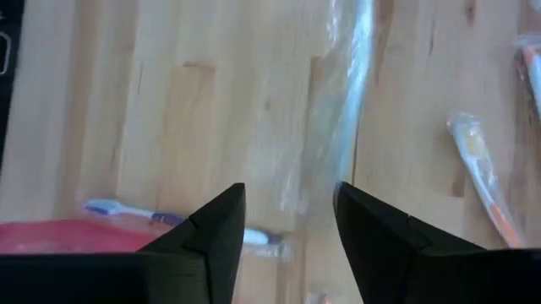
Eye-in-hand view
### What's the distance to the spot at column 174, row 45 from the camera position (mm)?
268

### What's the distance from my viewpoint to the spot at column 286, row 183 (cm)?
24.1

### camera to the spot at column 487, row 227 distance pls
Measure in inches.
8.3

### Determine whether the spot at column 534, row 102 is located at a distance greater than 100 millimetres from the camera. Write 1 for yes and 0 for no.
1

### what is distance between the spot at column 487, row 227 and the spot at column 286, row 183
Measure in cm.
16.0

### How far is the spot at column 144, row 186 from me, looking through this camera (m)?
0.264

